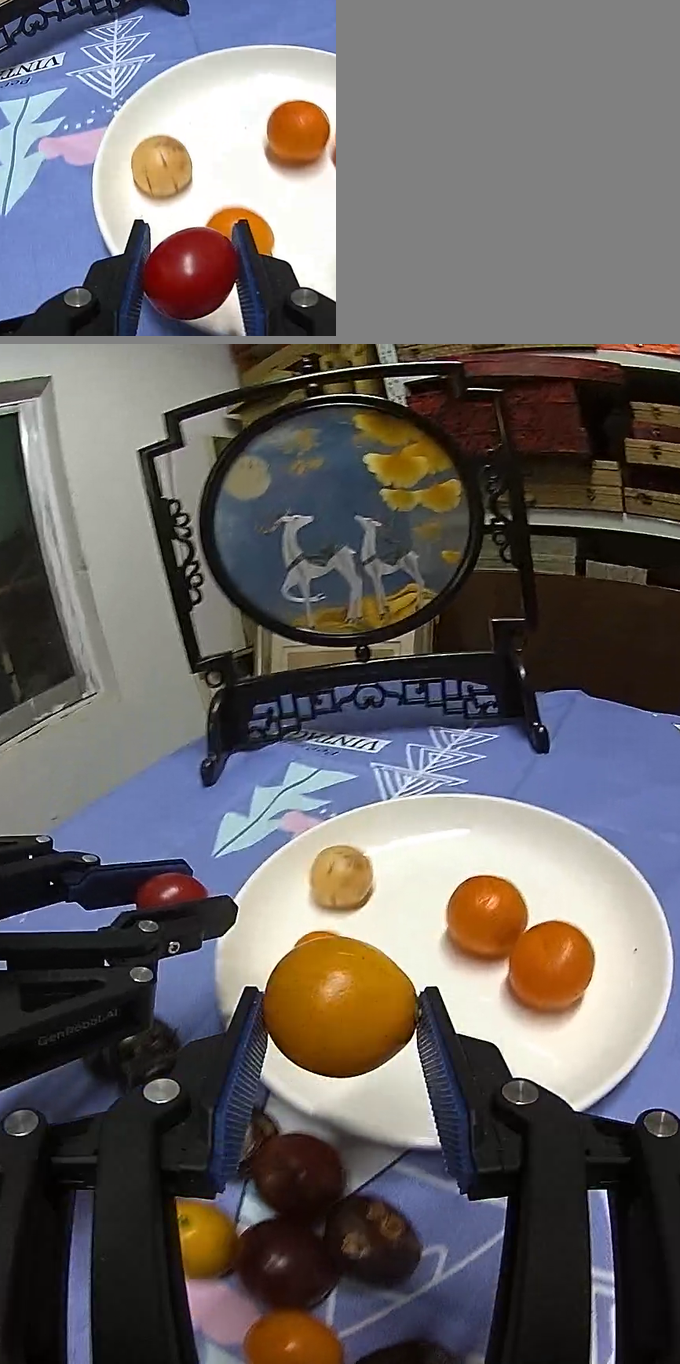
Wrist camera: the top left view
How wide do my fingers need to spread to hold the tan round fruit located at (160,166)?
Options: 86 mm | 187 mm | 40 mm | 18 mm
40 mm
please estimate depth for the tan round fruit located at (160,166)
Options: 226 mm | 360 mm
226 mm
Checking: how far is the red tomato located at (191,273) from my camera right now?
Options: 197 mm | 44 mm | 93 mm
93 mm
